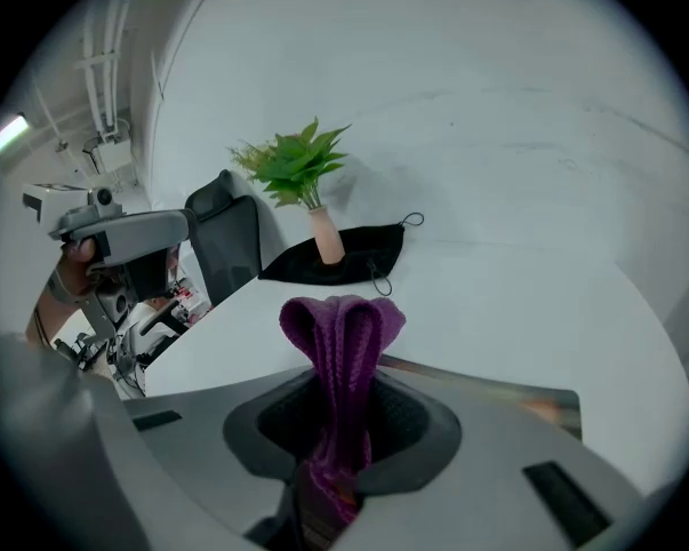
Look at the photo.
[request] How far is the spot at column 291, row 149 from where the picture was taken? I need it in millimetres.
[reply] 256
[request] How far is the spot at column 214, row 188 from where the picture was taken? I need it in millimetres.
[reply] 618
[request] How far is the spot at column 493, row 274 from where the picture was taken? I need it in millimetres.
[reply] 230
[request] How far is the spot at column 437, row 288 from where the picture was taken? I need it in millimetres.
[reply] 244
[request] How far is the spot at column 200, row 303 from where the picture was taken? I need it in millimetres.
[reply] 1285
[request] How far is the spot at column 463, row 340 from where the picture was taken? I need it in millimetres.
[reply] 162
